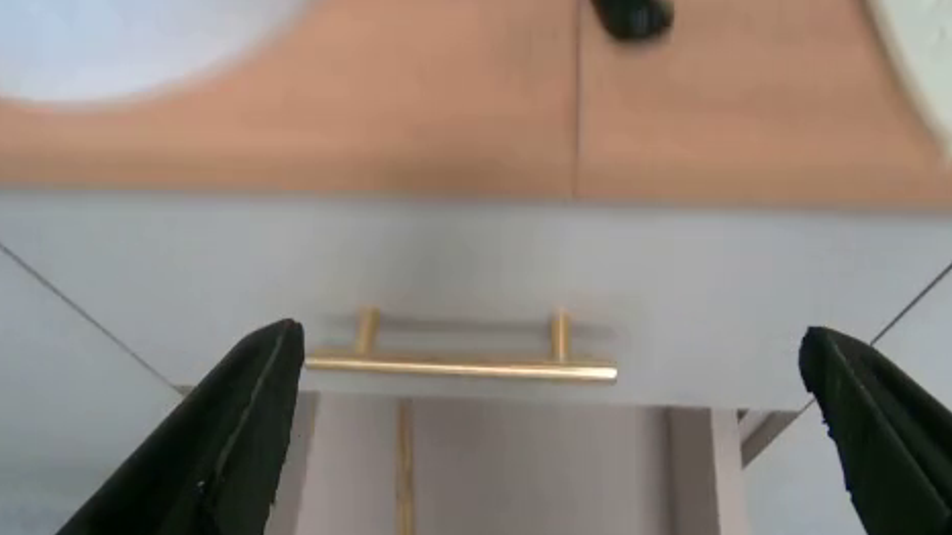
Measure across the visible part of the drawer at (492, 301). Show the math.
Real span ≈ 37.7 cm
Endpoints: (59, 290), (896, 313)
Span in pixels = √((896 - 59)² + (313 - 290)²) = 837 px
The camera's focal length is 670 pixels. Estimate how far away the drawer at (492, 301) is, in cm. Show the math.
Distance = focal length × real span / span in pixels = 670 × 37.7 / 837 = 30.2 cm
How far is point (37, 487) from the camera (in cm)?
68.9
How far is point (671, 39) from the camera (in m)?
0.218
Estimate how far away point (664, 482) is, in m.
0.537
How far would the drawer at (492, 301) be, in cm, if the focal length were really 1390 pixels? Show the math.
Distance = focal length × real span / span in pixels = 1390 × 37.7 / 837 = 62.6 cm
